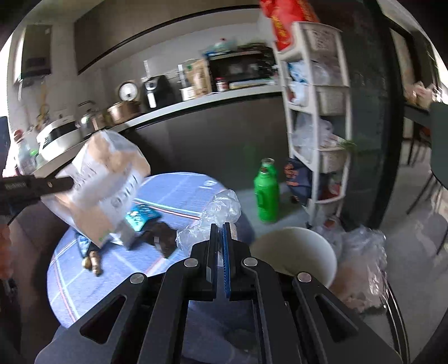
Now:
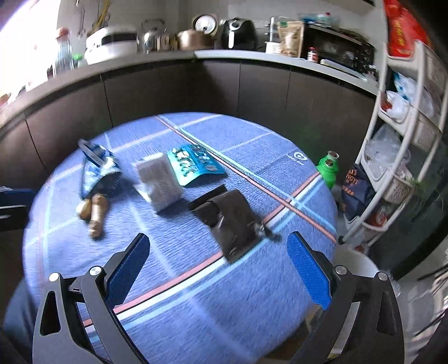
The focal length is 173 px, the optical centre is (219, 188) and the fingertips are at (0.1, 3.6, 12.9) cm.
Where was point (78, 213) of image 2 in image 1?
[83, 266]
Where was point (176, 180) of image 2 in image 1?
[132, 228]
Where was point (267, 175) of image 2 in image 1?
[187, 206]
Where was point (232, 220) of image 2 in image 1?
[162, 237]
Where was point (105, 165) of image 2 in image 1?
[90, 235]
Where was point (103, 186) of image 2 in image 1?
[93, 248]
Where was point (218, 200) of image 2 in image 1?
[153, 229]
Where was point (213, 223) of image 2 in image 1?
[154, 242]
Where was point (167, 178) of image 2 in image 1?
[126, 228]
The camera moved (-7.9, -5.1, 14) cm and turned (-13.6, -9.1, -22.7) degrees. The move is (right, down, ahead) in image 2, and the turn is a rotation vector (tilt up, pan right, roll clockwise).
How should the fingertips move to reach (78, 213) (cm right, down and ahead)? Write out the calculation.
Match in image 1: (83, 266)
Lens distortion: too large to triangulate
Depth ≈ 17.1 cm
Right of the camera ≈ -18.8 cm
Down from the camera ≈ 3.4 cm
Offset = (right, down, depth) − fingertips = (-18.8, 3.4, 17.1) − (0.1, 3.6, 12.9) = (-18.9, -0.2, 4.2) cm
Between the fingers? no
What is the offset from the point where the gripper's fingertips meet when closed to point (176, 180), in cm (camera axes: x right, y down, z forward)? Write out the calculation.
Match in image 1: (132, 228)
Lens distortion: significant, but it mostly cancels in the depth
With the camera's turn undone = (132, 228) rotated by (13.6, 9.1, 22.7) degrees = (164, 157)
Shift in y = 157 − 180 = -23 px
Pixels from centre = 157 − 188 = -31 px
Depth = (focal length × move down − pixels from centre × move ahead) / shift = (173 × (-5.1) − (-31) × 14) / (-23) = (-882.3 − (-434)) / (-23) = -448.3 / (-23) = 19.5 cm
Right of the camera ≈ -5.0 cm
Down from the camera ≈ -0.9 cm
Offset = (right, down, depth) − fingertips = (-5.0, -0.9, 19.5) − (0.1, 3.6, 12.9) = (-5.1, -4.5, 6.6) cm
Between the fingers? no
